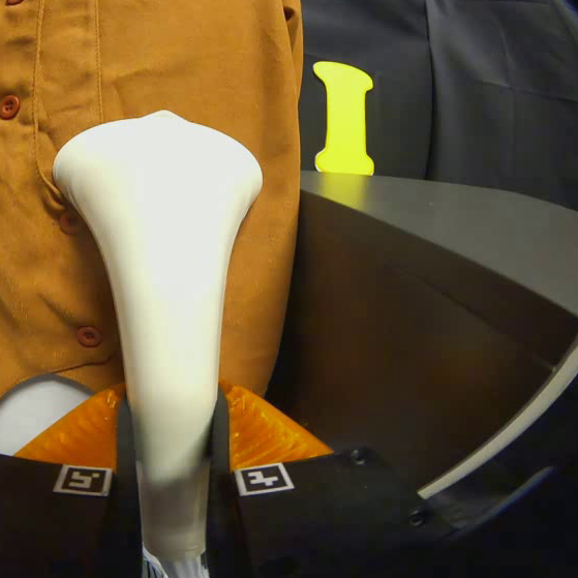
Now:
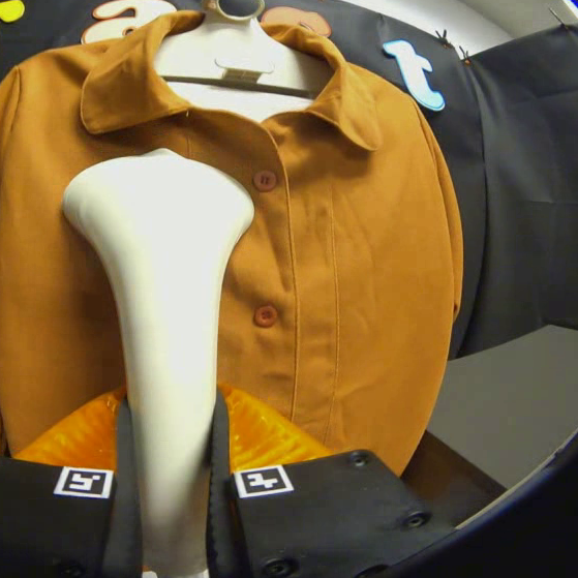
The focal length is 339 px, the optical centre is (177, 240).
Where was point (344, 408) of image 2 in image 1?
[114, 101]
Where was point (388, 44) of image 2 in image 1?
out of view
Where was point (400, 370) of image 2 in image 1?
[199, 62]
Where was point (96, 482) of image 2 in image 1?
on the gripper
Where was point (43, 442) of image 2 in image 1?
on the gripper
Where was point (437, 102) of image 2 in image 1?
out of view
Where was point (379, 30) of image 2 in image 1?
out of view
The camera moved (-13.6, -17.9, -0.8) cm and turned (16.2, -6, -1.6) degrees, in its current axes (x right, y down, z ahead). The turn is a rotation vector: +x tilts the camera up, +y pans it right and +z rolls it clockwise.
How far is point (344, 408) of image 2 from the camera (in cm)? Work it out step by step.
Match in image 1: (114, 101)
Lens distortion: too large to triangulate
Estimated depth: about 19.7 cm
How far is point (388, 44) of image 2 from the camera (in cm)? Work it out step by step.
Match in image 1: out of view, so can't triangulate
Estimated depth: about 65.5 cm
